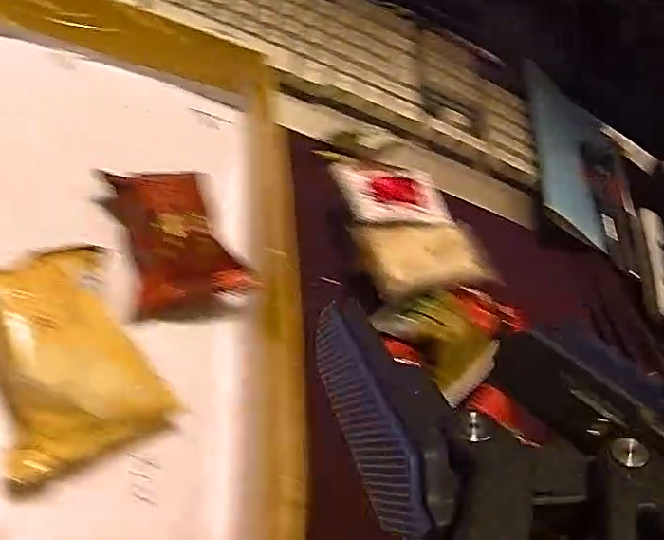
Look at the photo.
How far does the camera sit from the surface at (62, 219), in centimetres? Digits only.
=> 23.8
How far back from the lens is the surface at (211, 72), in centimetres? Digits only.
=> 33.2
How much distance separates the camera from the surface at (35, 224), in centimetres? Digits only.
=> 22.9
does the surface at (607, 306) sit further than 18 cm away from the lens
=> yes
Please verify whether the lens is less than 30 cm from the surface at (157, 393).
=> yes
